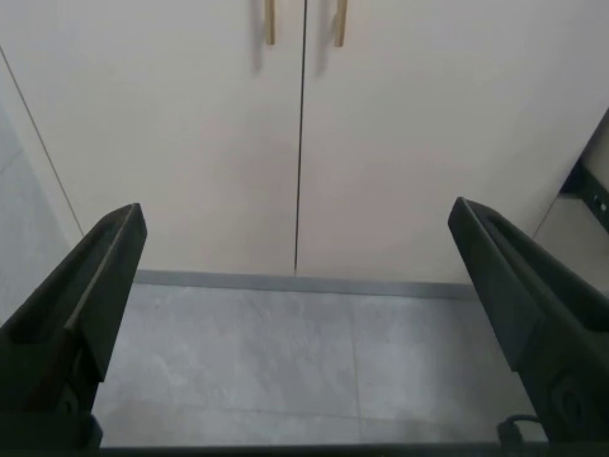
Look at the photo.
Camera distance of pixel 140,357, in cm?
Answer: 78.2cm
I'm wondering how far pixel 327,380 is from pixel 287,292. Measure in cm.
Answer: 22.3cm
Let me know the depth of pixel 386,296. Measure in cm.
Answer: 92.7cm
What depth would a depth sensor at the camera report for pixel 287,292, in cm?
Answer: 92.5cm
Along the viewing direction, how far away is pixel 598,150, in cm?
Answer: 59.3cm
